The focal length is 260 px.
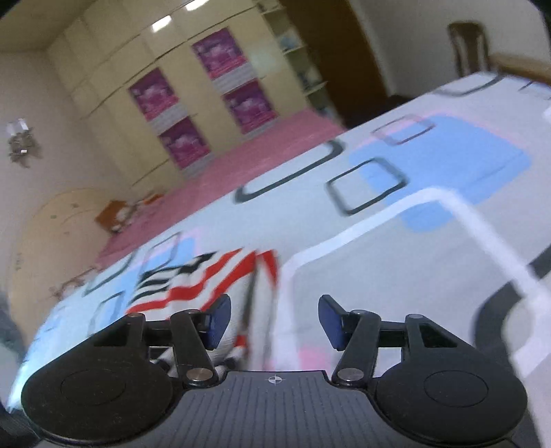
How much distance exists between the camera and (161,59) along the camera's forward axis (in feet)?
5.903

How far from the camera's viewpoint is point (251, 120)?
232.1 cm

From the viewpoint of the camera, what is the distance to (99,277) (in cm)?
63.2

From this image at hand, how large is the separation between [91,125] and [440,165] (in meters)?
2.910

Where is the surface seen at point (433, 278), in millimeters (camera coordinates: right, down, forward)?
(142, 36, 200)

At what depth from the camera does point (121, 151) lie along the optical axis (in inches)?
86.52

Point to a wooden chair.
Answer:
(468, 45)

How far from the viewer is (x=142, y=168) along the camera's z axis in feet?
7.711

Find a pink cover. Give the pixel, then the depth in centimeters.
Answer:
(241, 162), 151.9 centimeters

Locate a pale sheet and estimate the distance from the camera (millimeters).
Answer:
[396,262], 236 millimeters

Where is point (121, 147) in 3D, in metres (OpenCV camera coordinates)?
(-1.600, -0.936, 2.175)

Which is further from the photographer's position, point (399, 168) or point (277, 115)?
point (277, 115)

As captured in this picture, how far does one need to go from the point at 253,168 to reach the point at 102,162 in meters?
1.798

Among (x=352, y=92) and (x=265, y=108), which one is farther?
(x=352, y=92)

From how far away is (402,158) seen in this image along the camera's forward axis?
357mm

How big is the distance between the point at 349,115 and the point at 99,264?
298.1 cm

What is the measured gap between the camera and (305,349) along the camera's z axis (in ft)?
0.707

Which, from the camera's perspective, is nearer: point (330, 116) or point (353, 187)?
point (353, 187)

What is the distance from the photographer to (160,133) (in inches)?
87.19

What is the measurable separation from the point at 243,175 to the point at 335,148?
2.961 feet
